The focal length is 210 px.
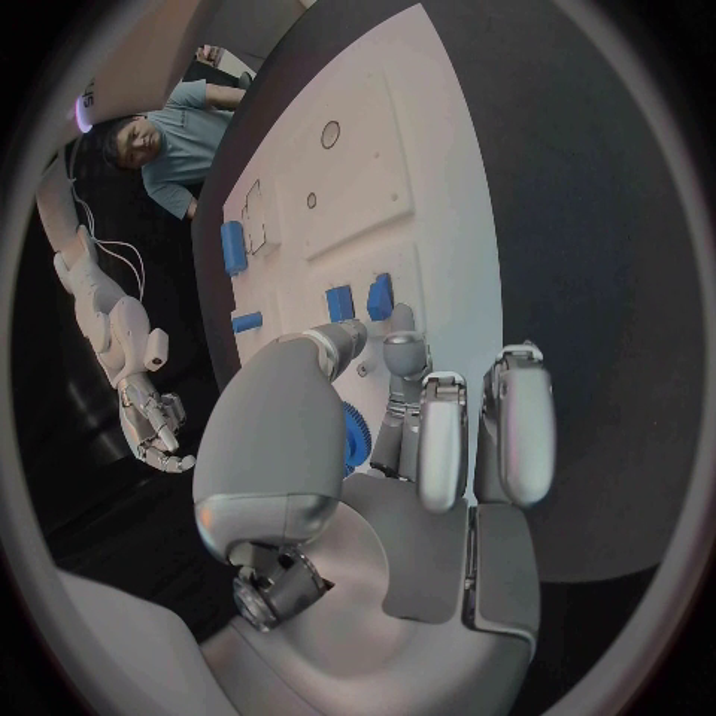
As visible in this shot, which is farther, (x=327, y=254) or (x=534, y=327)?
(x=327, y=254)

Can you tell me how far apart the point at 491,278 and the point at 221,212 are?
443mm

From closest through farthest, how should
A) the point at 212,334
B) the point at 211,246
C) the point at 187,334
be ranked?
the point at 211,246 < the point at 212,334 < the point at 187,334

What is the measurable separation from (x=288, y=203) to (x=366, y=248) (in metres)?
0.105

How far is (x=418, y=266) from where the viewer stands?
130mm

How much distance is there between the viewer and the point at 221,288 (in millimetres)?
357

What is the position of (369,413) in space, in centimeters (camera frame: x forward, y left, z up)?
(19.6, -0.8, -4.3)

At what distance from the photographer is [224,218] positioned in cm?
27.7

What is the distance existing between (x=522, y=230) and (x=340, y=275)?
13.7cm

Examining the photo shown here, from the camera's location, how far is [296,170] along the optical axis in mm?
164

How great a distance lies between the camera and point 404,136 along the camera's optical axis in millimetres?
109

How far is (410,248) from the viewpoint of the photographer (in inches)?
5.01

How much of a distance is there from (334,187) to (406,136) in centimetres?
6.5

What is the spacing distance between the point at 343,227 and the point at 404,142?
0.231ft

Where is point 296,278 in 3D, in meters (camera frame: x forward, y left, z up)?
(0.205, 0.069, 0.069)

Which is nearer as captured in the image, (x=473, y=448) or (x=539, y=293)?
(x=539, y=293)

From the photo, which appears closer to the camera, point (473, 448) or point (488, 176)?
point (488, 176)

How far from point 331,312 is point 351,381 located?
0.064 metres

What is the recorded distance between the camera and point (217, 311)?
40.4cm

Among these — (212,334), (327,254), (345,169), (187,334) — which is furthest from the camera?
(187,334)

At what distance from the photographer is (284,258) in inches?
8.22

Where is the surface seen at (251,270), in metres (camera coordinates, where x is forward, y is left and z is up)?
(0.257, 0.157, 0.102)

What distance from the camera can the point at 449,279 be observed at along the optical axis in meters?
0.123
